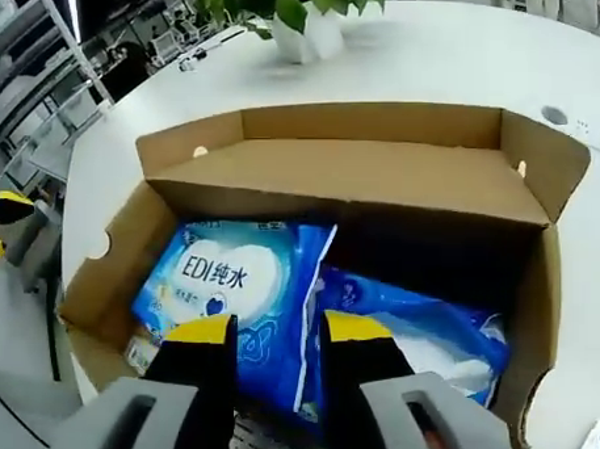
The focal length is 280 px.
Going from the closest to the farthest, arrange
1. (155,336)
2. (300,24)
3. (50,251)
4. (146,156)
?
(155,336) < (146,156) < (300,24) < (50,251)

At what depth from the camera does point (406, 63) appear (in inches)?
14.58

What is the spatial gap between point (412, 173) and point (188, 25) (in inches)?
221.94

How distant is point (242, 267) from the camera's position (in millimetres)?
172

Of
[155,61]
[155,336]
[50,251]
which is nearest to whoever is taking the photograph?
[155,336]

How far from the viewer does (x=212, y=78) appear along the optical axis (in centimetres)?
66.1

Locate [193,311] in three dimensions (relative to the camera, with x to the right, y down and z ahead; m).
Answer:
(-0.071, 0.062, 0.174)

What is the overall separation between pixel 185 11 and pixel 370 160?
6.292 metres

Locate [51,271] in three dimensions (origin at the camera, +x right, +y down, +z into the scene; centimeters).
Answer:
(-163.2, 37.6, 128.1)

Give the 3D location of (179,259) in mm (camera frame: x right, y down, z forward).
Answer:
(-102, 32, 220)

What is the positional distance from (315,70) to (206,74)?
1.423ft

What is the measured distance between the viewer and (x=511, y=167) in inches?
6.01

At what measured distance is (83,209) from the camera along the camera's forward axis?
45.6cm

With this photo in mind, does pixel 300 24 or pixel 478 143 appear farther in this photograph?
pixel 300 24

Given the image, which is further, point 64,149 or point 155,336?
point 64,149

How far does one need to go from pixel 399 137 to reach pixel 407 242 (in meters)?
0.148

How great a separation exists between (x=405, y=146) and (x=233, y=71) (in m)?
0.580

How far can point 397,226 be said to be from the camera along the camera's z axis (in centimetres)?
12.9

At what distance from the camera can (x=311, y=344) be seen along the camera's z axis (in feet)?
0.412

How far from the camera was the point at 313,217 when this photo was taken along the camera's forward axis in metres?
0.153

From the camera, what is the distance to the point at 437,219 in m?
0.114

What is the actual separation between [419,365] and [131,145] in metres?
0.698

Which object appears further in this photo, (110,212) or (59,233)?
(59,233)
